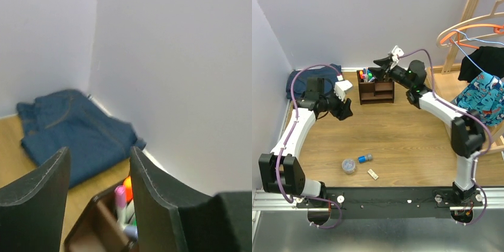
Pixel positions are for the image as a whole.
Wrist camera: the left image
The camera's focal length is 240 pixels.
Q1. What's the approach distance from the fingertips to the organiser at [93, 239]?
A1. 1.5 cm

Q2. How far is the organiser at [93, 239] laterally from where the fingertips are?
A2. 1.8 cm left

